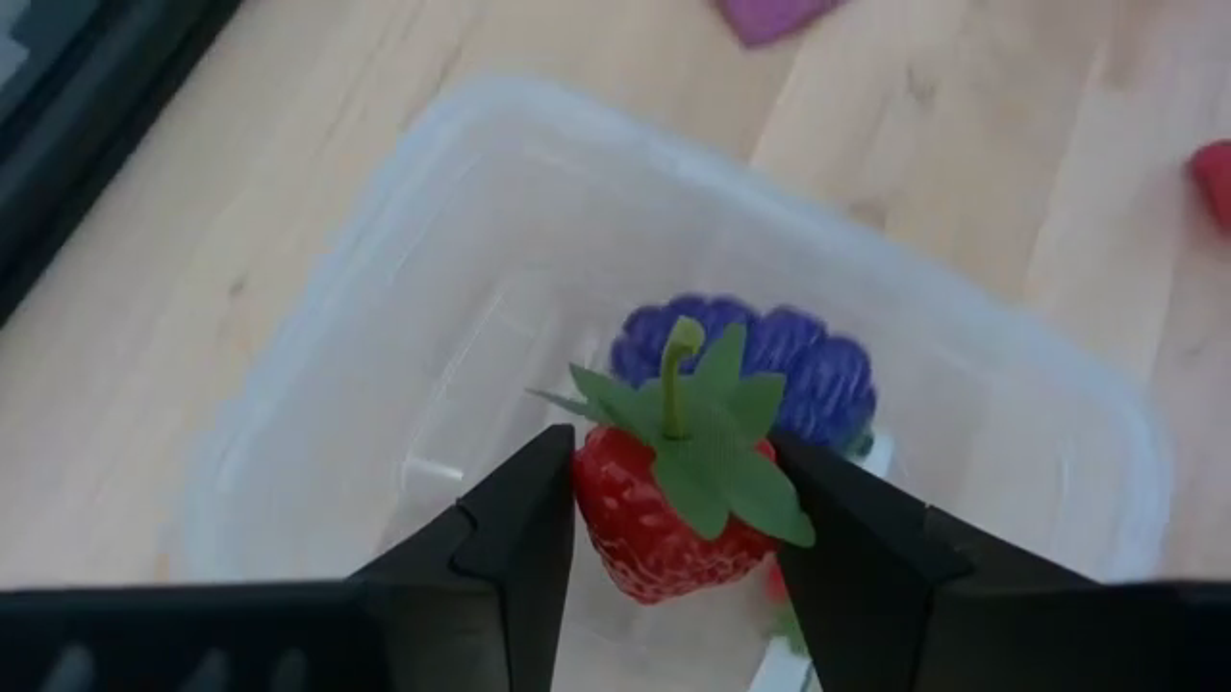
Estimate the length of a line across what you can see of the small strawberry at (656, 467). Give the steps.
Physical span: about 2.9 cm
Endpoints: (576, 497), (771, 426)
Span in pixels = sqrt((771 - 576)^2 + (497 - 426)^2) = 208 px
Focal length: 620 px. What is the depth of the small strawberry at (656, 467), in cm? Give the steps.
Distance from the camera = focal length * physical span / span in pixels = 620 * 2.9 / 208 = 8.6 cm
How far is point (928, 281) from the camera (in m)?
0.185
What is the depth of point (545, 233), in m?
0.176
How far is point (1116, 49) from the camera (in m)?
0.210
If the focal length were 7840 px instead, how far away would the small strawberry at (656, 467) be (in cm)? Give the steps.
Distance from the camera = focal length * physical span / span in pixels = 7840 * 2.9 / 208 = 109.3 cm
